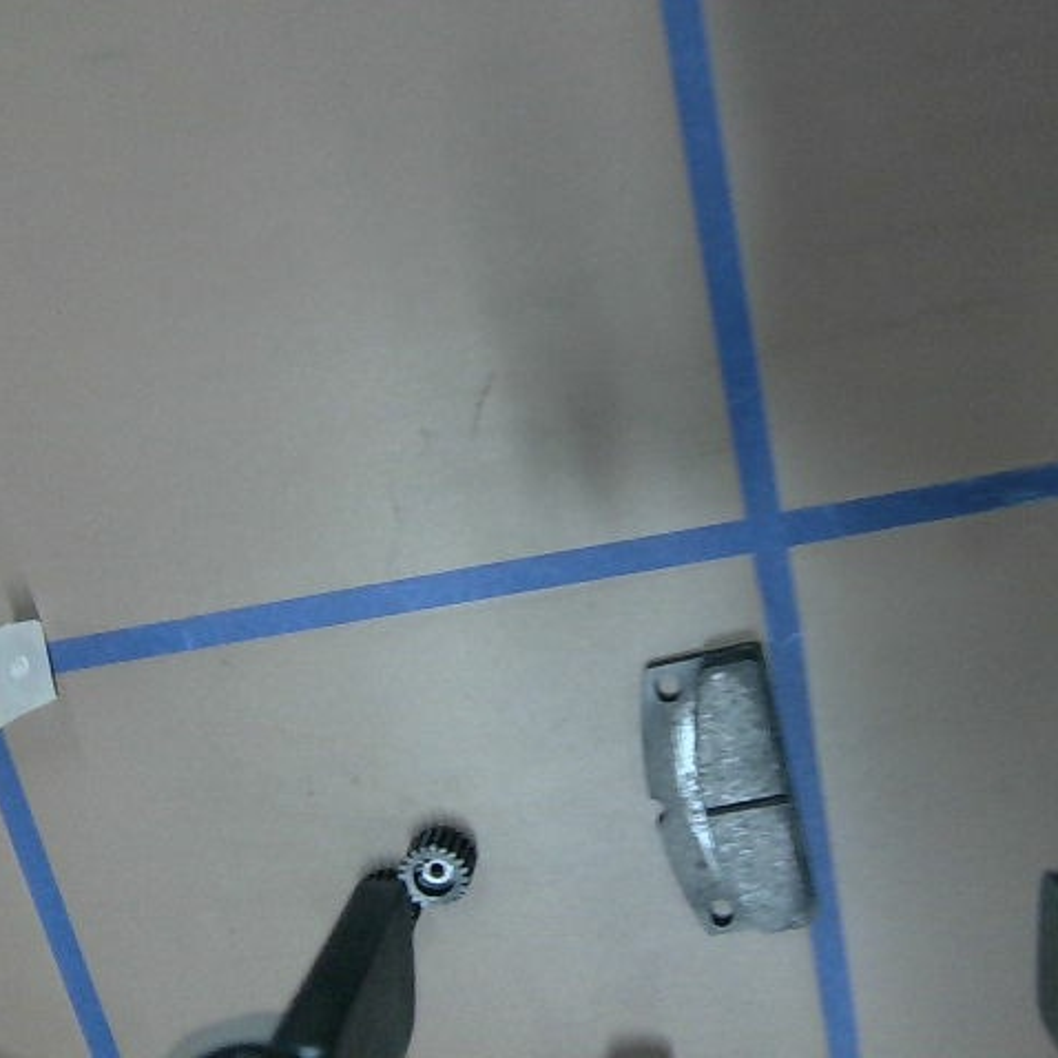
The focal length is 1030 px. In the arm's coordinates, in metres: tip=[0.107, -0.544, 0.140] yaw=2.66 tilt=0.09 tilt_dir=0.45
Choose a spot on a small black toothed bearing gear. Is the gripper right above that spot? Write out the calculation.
Small black toothed bearing gear: at (439, 868)
Going straight down, the gripper lands at: (711, 648)
Offset right in the picture ≈ -0.083 m
Offset up in the picture ≈ -0.070 m
Picture right, in the arm's axes = (cos(yaw), sin(yaw)) = (cos(2.66), sin(2.66)) = (-0.886, 0.463)
Picture up, in the arm's axes = (-sin(yaw), cos(yaw)) = (-0.463, -0.886)
Move = offset right × picture right + offset up × picture up = -0.083 × (-0.886, 0.463) + (-0.070) × (-0.463, -0.886) = (0.106, 0.024) m
New position = tip + move = (0.107, -0.544) + (0.106, 0.024) = (0.213, -0.520) m
Length of the move = √(0.106² + 0.024²) = 0.109 m
Lined up (within 0.02 m)? 0.109 ≥ 0.02, so no
